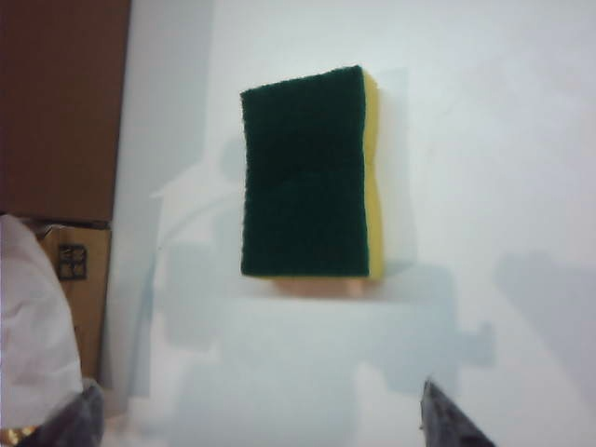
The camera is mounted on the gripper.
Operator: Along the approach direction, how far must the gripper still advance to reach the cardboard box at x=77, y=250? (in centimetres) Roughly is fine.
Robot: 16 cm
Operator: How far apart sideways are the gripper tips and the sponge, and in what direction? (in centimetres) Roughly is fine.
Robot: 1 cm right
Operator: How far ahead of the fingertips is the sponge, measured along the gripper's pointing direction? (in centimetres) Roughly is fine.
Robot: 13 cm
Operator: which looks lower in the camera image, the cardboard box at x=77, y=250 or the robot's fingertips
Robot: the robot's fingertips
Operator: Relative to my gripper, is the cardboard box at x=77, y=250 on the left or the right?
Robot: left
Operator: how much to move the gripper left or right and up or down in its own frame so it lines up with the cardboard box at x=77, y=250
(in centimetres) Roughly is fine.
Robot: 14 cm left, then 8 cm down
